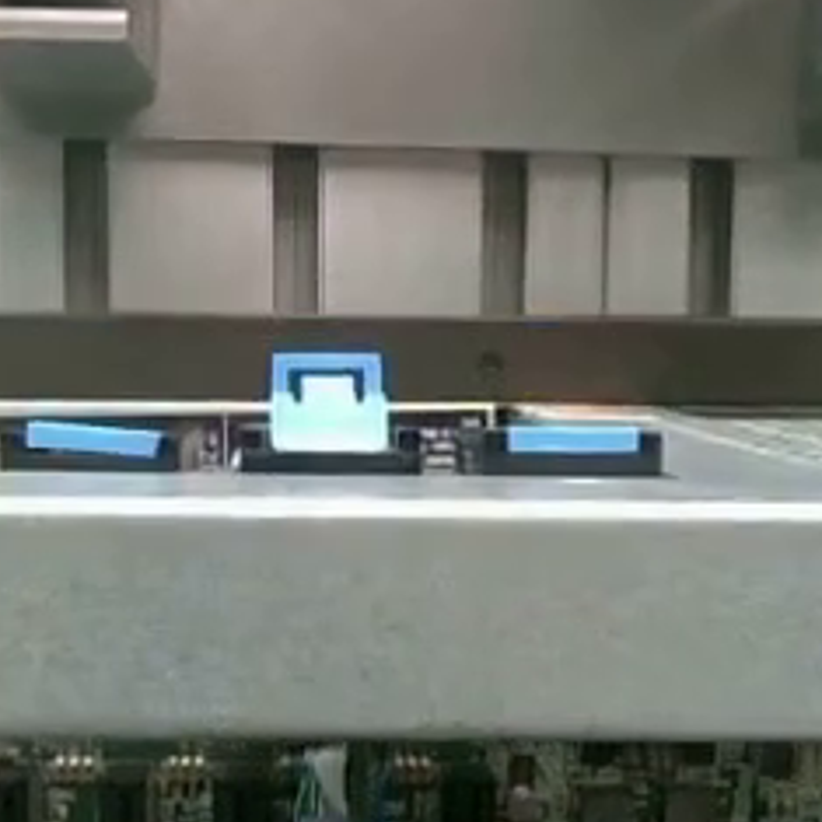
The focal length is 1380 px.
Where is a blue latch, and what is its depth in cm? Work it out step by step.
Location: (330, 404)
Opposite edges: (271, 404), (386, 404)
Span in the image = 386 - 271 = 115 px
Actual span: about 1.1 cm
Distance from the camera = focal length * actual span / span in the image = 1380 * 1.1 / 115 = 13.2 cm
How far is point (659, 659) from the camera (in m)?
0.097
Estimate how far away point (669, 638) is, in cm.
9.7
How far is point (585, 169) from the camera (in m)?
0.264
